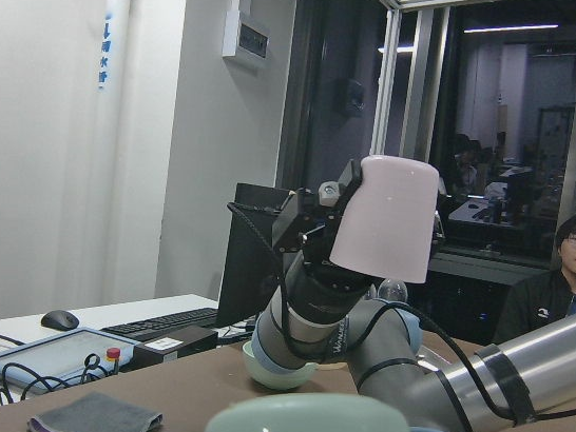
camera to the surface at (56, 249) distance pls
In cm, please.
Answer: 258.7 cm
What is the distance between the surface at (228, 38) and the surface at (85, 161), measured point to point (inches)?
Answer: 39.9 in
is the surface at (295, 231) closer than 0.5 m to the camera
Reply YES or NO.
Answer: YES
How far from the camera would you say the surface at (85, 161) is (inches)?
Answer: 103.3 in
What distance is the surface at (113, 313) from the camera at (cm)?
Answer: 150.4 cm
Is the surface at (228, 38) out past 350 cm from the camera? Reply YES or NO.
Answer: NO
